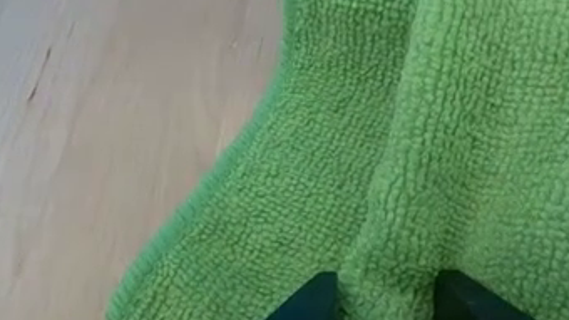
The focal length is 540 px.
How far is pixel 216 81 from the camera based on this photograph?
147 mm

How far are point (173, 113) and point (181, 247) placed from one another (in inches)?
1.51

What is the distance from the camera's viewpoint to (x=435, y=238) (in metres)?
0.107

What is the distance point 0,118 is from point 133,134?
1.65 inches

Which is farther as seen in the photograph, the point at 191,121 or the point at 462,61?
the point at 191,121

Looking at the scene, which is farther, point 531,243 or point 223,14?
point 223,14

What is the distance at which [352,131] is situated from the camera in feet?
0.432

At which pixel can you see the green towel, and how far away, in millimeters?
(387,294), 102 millimeters

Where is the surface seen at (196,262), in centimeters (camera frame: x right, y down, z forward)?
(-1.9, 2.3, 12.0)

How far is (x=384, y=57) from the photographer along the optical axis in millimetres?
138

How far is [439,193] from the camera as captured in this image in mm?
110

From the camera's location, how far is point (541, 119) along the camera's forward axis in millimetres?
114

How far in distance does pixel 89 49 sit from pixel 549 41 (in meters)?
0.122

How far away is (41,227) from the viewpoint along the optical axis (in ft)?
0.442

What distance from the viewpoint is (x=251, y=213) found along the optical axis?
0.125m

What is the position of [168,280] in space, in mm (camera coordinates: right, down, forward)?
(-25, 26, 118)

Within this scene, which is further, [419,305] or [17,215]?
[17,215]
